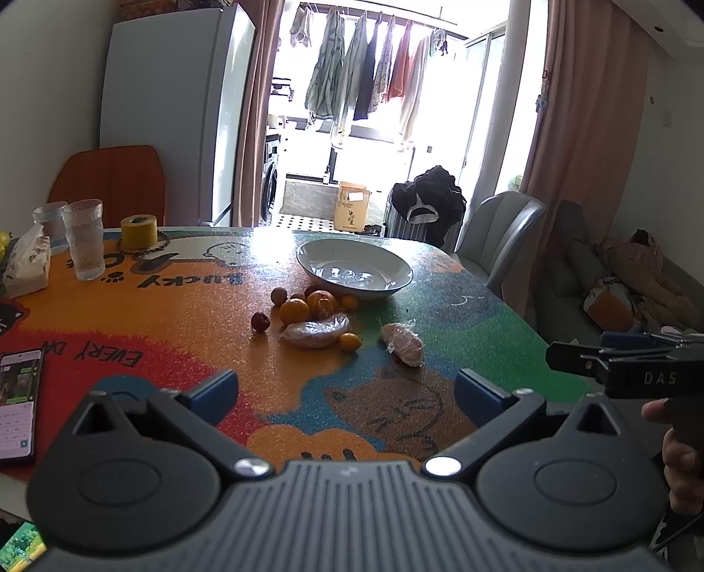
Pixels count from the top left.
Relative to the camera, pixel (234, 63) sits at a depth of 95.4cm.
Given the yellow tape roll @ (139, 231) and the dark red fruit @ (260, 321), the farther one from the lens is the yellow tape roll.
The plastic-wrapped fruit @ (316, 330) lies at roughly 39.9cm from the camera.
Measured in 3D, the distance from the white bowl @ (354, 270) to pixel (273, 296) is 19.0cm.
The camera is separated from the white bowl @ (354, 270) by 60.3cm.
